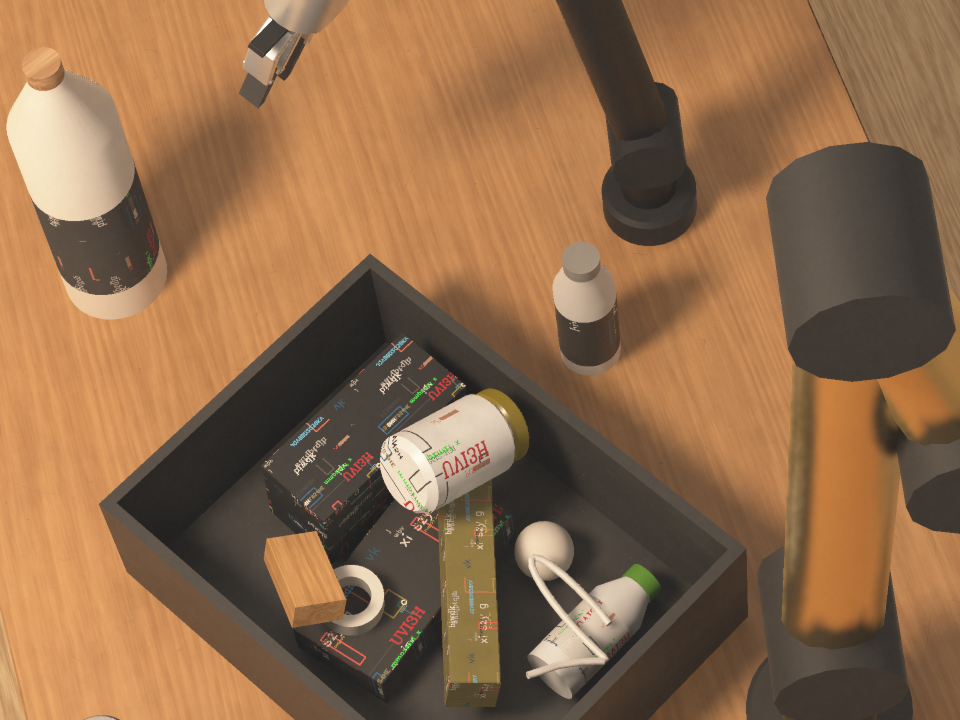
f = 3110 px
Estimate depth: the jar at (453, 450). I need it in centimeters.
236 cm.

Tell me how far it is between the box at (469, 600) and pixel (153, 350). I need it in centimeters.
40 cm.

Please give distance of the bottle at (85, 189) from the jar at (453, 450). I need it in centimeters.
37 cm.

